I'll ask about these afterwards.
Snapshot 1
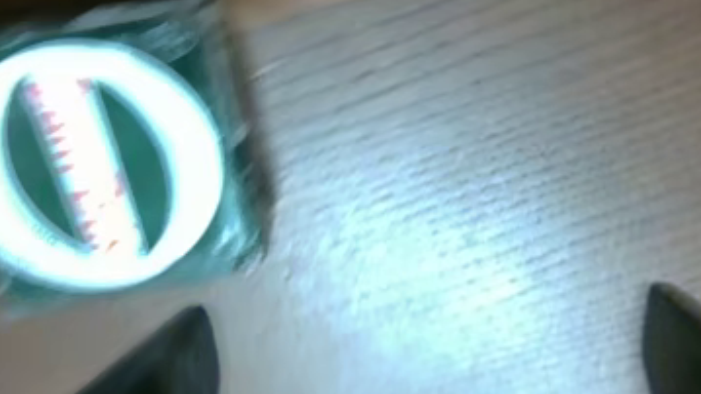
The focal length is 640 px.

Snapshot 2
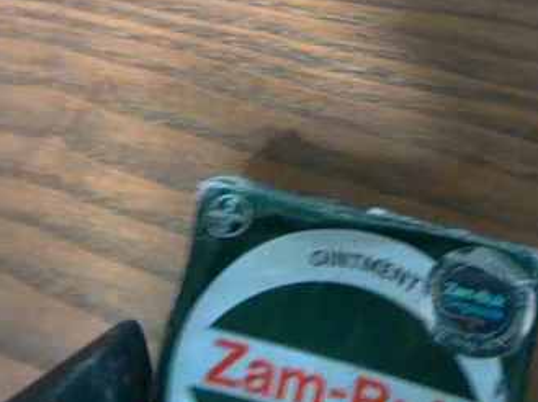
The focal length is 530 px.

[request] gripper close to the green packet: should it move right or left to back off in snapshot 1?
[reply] Right
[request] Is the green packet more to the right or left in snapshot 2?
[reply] Right
